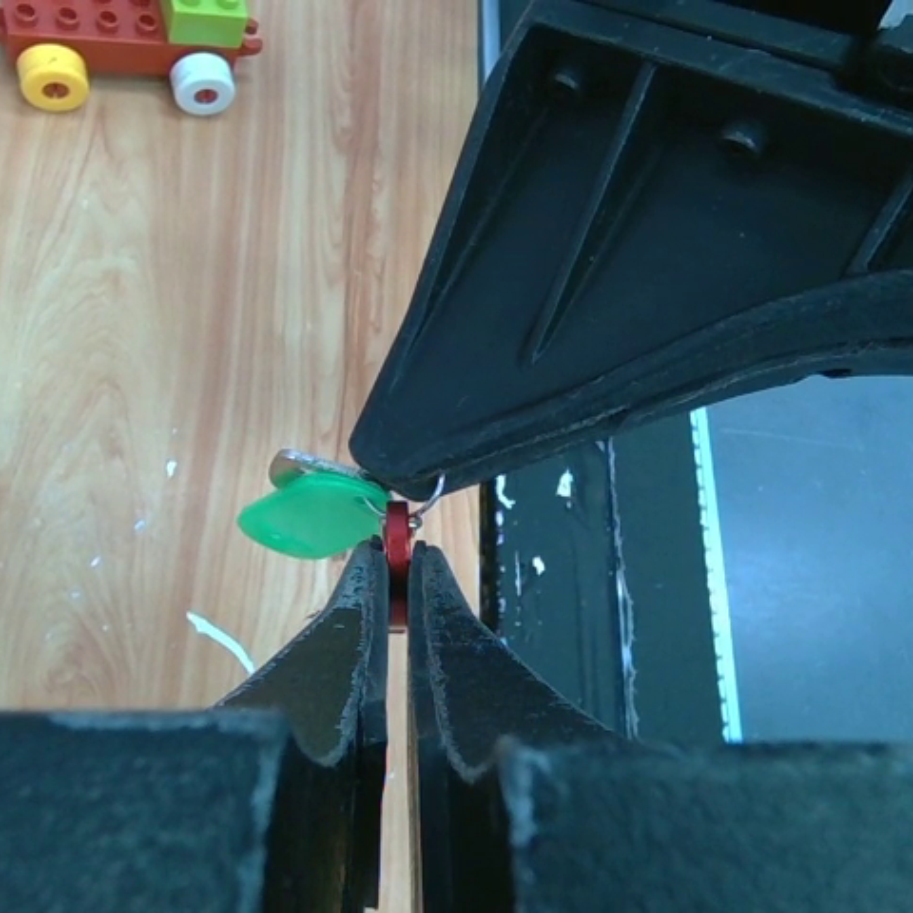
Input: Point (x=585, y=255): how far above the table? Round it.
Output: 23 cm
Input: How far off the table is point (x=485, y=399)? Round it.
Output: 21 cm
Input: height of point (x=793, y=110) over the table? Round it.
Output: 26 cm
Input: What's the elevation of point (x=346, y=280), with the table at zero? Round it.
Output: 0 cm
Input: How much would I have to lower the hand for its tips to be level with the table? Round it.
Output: 19 cm
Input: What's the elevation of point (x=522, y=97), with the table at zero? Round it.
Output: 23 cm
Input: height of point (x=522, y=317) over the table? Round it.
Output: 22 cm
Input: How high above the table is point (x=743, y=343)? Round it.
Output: 24 cm
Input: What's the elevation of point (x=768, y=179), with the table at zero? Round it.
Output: 25 cm
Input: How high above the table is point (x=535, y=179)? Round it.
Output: 23 cm
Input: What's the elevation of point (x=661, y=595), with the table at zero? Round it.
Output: 0 cm
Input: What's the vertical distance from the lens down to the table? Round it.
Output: 32 cm
